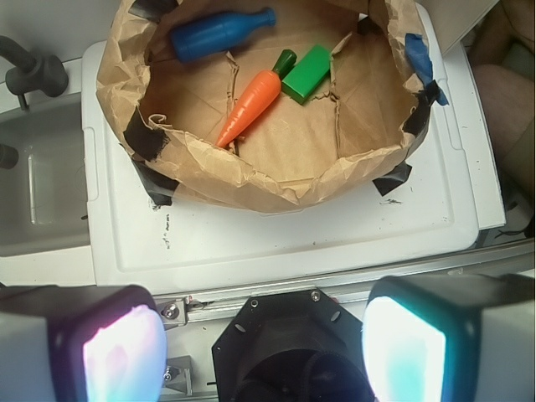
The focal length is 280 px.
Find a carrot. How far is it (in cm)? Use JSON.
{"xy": [248, 106], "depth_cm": 26.7}
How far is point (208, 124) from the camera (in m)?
0.291
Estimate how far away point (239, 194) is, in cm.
17.7
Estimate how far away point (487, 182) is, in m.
0.283
